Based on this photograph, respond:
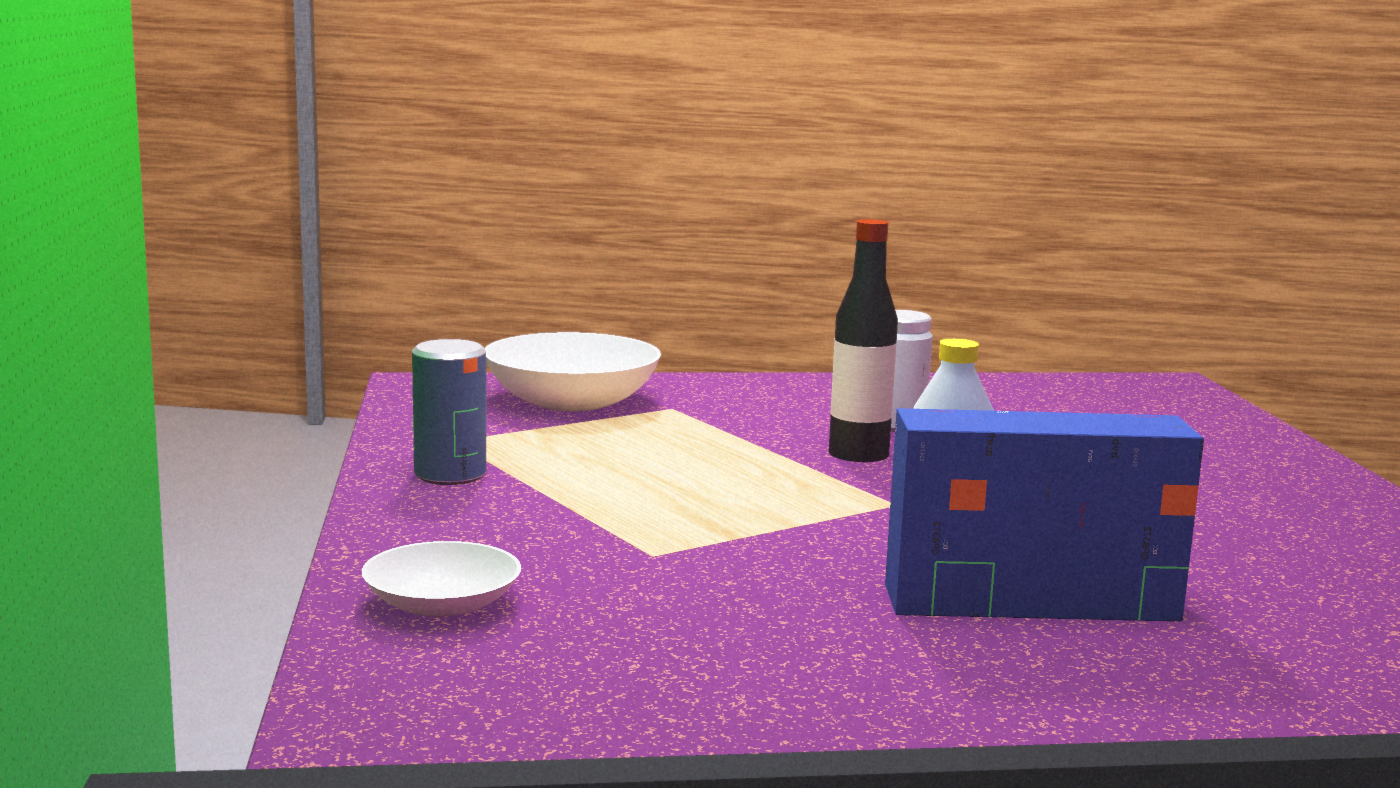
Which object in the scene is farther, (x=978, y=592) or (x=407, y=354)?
(x=407, y=354)

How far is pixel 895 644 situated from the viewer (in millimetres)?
1105

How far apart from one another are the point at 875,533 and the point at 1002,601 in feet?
0.630

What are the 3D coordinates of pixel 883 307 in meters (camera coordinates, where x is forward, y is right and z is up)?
(1.495, 0.175, 0.083)

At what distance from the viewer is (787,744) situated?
0.955 m

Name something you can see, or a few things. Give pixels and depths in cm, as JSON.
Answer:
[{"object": "bowl", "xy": [441, 577], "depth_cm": 118.4}]

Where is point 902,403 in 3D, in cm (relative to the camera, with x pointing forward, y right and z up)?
(161.9, 20.9, -1.0)

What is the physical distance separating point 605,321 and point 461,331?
43.0cm

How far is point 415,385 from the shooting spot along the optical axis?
1.405 m

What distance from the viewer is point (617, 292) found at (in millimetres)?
4472

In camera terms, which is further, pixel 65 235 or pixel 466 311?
pixel 466 311

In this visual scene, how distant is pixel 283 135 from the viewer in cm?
449.4

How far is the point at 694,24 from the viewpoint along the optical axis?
4255 mm

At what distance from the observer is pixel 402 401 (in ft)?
5.539

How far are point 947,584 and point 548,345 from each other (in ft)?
2.452

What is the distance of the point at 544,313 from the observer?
14.822 feet

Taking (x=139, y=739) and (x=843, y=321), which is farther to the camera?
(x=139, y=739)

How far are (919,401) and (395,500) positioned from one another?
1.535 ft
